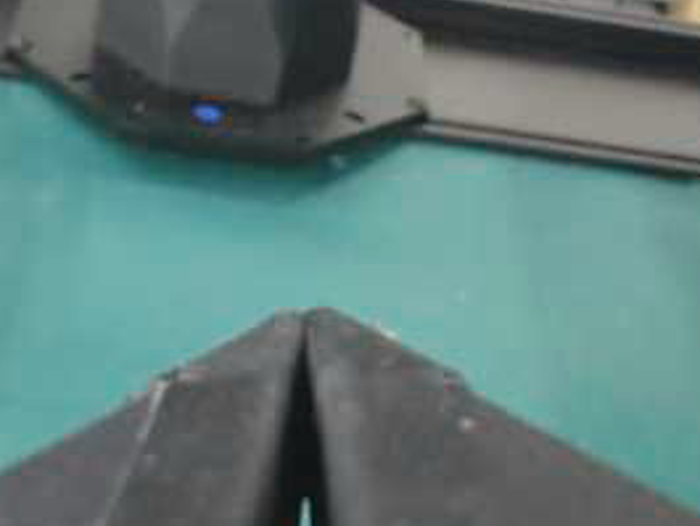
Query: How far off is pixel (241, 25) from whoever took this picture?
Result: Its depth is about 752 mm.
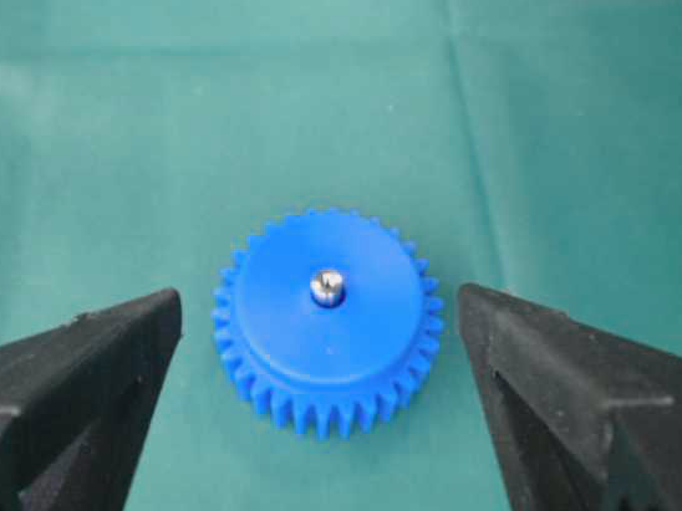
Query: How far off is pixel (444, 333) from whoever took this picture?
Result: Its depth is about 348 mm.
